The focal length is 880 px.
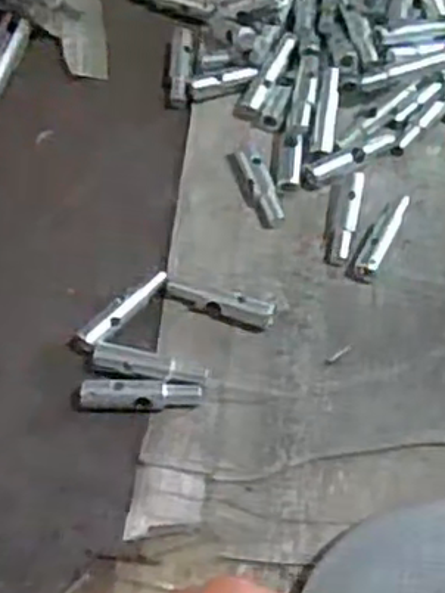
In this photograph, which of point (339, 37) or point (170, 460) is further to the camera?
point (339, 37)

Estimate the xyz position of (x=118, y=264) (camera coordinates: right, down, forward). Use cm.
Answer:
(-4.9, -1.5, 42.5)

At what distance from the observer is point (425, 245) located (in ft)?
1.401

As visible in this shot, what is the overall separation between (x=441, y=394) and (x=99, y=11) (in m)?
0.301

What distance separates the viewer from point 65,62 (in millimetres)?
499

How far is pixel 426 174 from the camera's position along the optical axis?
1.480ft

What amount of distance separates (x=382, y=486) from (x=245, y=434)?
61mm

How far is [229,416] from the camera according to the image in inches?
14.93

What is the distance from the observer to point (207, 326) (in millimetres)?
408

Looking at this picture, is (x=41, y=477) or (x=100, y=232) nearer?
(x=41, y=477)

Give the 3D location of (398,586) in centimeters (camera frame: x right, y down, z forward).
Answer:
(6.6, 10.9, 32.8)

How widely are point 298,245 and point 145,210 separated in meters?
0.079

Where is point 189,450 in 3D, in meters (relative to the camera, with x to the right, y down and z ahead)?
(-0.014, 0.064, 0.370)

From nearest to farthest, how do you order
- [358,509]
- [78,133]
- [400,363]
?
[358,509], [400,363], [78,133]

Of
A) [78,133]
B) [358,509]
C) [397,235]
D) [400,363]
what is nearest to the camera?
[358,509]

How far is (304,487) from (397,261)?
0.124 meters

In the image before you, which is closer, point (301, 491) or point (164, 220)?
point (301, 491)

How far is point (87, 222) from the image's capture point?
1.447 ft

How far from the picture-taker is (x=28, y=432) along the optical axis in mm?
378

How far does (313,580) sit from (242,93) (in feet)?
0.859

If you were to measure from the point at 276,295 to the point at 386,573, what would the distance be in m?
0.139

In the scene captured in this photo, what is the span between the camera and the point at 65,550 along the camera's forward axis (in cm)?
35.0

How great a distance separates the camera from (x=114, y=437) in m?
0.375
